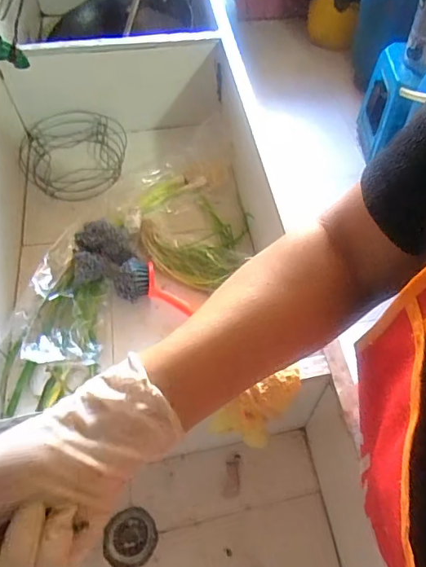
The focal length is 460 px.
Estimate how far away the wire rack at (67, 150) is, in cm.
93.1
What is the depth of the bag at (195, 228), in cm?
86.5
